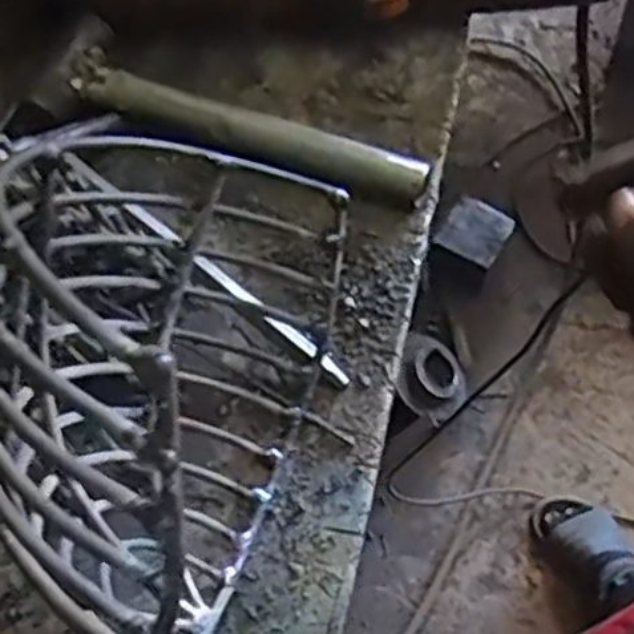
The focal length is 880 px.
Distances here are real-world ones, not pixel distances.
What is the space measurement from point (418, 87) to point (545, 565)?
937 mm

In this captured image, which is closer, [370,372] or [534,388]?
[370,372]

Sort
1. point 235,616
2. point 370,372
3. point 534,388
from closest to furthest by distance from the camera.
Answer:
point 235,616 → point 370,372 → point 534,388

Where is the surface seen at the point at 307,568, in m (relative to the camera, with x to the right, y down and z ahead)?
(-0.004, 0.123, 0.420)

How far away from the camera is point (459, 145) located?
1.558 metres

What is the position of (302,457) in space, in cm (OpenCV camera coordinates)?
(-0.7, 7.3, 44.5)

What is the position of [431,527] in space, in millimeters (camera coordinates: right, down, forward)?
(172, 314, 1282)

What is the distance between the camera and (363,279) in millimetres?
483

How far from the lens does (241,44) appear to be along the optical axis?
572mm

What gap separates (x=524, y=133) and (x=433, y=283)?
343 mm

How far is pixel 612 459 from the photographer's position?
133.0cm

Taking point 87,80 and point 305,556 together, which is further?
point 87,80

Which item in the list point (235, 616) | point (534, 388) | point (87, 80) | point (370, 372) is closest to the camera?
point (235, 616)

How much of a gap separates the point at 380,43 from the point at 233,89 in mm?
95

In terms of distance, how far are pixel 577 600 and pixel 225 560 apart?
98.4cm

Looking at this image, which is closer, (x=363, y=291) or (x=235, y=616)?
(x=235, y=616)

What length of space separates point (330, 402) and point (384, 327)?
5.1 cm

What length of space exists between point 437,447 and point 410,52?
88.1 centimetres

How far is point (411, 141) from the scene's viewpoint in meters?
0.520

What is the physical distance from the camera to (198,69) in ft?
1.842

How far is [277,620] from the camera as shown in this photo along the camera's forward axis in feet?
1.348

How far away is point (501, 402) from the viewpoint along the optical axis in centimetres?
137.3

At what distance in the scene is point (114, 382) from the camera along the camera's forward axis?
407mm
